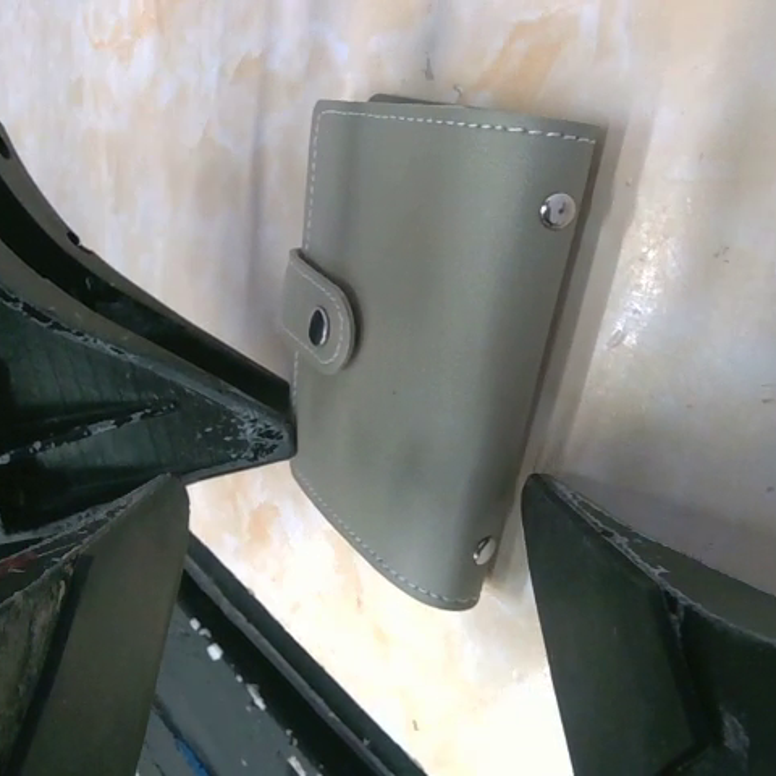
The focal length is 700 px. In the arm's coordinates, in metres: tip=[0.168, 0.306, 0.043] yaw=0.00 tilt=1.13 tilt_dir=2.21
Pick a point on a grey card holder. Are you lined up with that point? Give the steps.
Grey card holder: pixel (447, 186)
Going straight down, the gripper lands at: (409, 481)
Gap right in the picture ≈ 0.018 m
Gap up in the picture ≈ 0.061 m
Picture right, in the arm's axes = (cos(yaw), sin(yaw)) = (cos(0.00), sin(0.00)) = (1.000, 0.000)
Picture up, in the arm's axes = (-sin(yaw), cos(yaw)) = (0.000, 1.000)
Move = gap right × picture right + gap up × picture up = 0.018 × (1.000, 0.000) + 0.061 × (0.000, 1.000) = (0.018, 0.061) m
Target = tip + move = (0.168, 0.306) + (0.018, 0.061) = (0.186, 0.367) m
Length of the move = √(0.018² + 0.061²) = 0.064 m
Lined up (within 0.02 m)? 0.064 ≥ 0.02, so no
